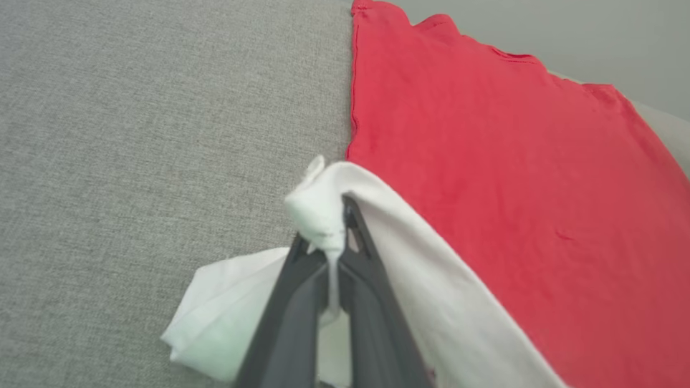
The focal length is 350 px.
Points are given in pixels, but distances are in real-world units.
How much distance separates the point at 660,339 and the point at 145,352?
273 mm

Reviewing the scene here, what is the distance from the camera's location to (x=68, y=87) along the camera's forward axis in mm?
173

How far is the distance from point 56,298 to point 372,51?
26.1 centimetres

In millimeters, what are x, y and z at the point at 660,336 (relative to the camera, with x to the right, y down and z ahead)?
(185, 84, 212)

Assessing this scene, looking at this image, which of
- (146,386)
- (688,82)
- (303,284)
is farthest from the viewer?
(688,82)

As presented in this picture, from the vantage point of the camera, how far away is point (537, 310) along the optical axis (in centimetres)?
19.2

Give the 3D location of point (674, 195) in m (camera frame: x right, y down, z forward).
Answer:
(0.282, 0.001, 0.309)

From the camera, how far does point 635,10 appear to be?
22.01 inches

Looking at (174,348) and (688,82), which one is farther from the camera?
(688,82)

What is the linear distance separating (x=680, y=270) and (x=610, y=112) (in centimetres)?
19.5

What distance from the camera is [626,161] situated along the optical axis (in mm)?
315

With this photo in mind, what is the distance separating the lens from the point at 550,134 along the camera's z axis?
0.296m

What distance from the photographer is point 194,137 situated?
18.0 centimetres

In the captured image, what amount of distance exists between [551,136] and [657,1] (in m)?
0.479

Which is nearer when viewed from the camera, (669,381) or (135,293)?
(135,293)

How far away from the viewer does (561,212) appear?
24.0 cm

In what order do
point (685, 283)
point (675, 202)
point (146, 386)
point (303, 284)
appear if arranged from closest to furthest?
point (303, 284) < point (146, 386) < point (685, 283) < point (675, 202)

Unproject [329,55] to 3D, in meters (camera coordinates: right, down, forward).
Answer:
(-0.012, -0.106, 0.263)

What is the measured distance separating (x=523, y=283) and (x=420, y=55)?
20.1 centimetres

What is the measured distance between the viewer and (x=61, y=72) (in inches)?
6.99

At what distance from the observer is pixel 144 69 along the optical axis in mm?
196

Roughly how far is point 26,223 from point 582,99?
1.519 ft

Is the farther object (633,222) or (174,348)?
(633,222)
